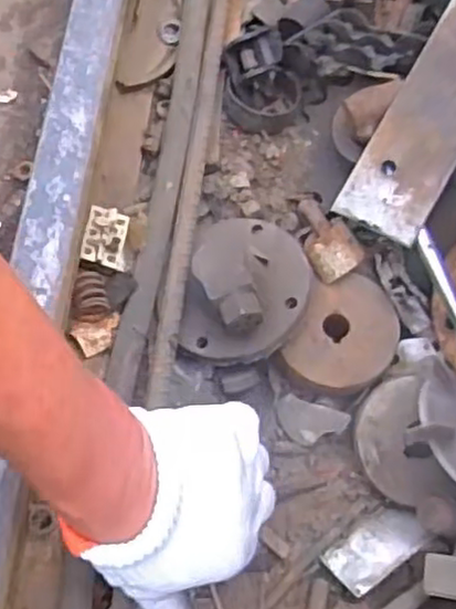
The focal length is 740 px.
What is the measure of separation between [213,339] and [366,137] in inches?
7.01

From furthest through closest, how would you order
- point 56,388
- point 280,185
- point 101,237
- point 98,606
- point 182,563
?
point 280,185 → point 101,237 → point 98,606 → point 182,563 → point 56,388

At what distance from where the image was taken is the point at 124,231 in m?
0.54

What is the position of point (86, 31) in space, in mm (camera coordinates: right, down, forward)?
(-102, -196, 529)

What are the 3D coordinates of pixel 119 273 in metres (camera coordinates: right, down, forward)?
(-0.078, -0.022, 0.530)

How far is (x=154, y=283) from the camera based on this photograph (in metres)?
0.53

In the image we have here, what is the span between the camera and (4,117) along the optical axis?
608 mm

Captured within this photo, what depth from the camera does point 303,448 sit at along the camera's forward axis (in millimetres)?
511

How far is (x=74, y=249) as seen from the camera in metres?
0.47

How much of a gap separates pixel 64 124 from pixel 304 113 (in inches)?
7.90

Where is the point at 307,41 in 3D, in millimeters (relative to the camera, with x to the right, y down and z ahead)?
(61, -204, 581)

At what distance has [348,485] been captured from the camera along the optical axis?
0.51 meters

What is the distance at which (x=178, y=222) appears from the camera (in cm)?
53.7

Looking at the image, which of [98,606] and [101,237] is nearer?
[98,606]

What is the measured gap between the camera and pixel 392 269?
0.52 m

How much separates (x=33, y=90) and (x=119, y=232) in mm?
174

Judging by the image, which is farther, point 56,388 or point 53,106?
point 53,106

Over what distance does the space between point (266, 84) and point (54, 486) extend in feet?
1.24

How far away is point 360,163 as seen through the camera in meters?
0.52

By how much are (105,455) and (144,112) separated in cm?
33.5

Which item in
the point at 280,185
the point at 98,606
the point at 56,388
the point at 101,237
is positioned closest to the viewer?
the point at 56,388

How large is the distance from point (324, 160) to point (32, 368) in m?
0.34

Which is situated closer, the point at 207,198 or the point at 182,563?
the point at 182,563
